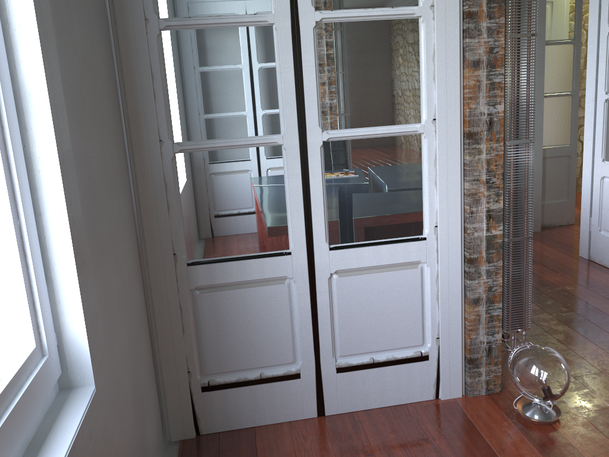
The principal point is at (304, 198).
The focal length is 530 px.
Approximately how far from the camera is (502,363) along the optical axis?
2.52m

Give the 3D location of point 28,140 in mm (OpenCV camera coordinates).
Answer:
(-590, -126, 1128)

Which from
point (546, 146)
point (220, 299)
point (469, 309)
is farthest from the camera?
point (546, 146)

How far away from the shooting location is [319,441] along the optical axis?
80.7 inches

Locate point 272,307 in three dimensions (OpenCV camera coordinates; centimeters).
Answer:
(-13, 43, 209)

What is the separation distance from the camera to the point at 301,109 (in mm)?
1948

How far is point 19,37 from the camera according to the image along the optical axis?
109 cm

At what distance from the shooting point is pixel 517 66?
199 centimetres

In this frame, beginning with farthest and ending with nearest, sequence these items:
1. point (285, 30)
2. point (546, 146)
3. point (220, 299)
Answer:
point (546, 146)
point (220, 299)
point (285, 30)

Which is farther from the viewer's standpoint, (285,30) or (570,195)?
(570,195)

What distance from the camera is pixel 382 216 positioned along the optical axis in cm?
209

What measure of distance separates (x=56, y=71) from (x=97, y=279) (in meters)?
0.53

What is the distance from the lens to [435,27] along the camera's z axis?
6.43 ft

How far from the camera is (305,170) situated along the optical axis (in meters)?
1.99

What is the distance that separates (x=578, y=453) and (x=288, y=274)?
1.23 m

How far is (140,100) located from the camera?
185 cm

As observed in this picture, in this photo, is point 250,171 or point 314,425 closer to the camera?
point 250,171

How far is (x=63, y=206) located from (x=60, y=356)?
36 cm

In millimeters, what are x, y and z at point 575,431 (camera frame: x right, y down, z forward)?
(1036, 885, 2010)

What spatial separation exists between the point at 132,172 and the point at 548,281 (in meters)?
2.80

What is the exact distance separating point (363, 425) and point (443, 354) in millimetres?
444

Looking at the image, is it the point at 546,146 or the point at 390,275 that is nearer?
the point at 390,275

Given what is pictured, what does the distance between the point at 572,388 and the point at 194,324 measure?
1.64 meters
